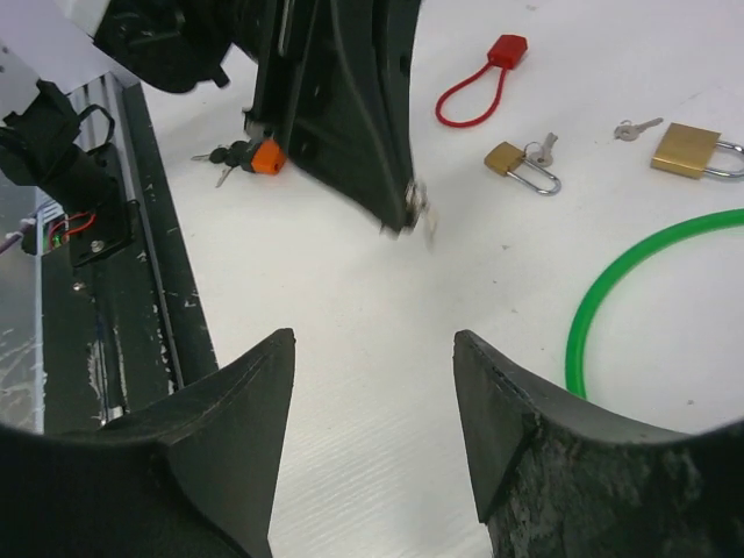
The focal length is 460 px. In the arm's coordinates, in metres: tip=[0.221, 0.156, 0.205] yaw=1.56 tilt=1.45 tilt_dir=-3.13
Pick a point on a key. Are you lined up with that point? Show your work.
Key: pixel (629, 130)
Spot straight below the gripper: (441, 464)
Error right in the picture ≈ 0.198 m
Error up in the picture ≈ 0.282 m
Picture right, in the arm's axes = (cos(yaw), sin(yaw)) = (cos(1.56), sin(1.56)) = (0.011, 1.000)
Picture up, in the arm's axes = (-sin(yaw), cos(yaw)) = (-1.000, 0.011)
Move = error right · picture right + error up · picture up = 0.198 · (0.011, 1.000) + 0.282 · (-1.000, 0.011) = (-0.280, 0.201) m
Goal = tip + move = (0.221, 0.156) + (-0.280, 0.201) = (-0.059, 0.357) m
Distance to move = √((-0.280)² + 0.201²) = 0.345 m
Lined up (within 0.02 m)? 0.345 ≥ 0.02, so no
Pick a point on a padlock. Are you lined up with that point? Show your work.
Padlock: pixel (686, 150)
Spot straight below the gripper: (441, 464)
Error right in the picture ≈ 0.226 m
Error up in the picture ≈ 0.234 m
Picture right, in the arm's axes = (cos(yaw), sin(yaw)) = (cos(1.56), sin(1.56)) = (0.011, 1.000)
Picture up, in the arm's axes = (-sin(yaw), cos(yaw)) = (-1.000, 0.011)
Move = error right · picture right + error up · picture up = 0.226 · (0.011, 1.000) + 0.234 · (-1.000, 0.011) = (-0.232, 0.229) m
Goal = tip + move = (0.221, 0.156) + (-0.232, 0.229) = (-0.011, 0.385) m
Distance to move = √((-0.232)² + 0.229²) = 0.326 m
Lined up (within 0.02 m)? 0.326 ≥ 0.02, so no
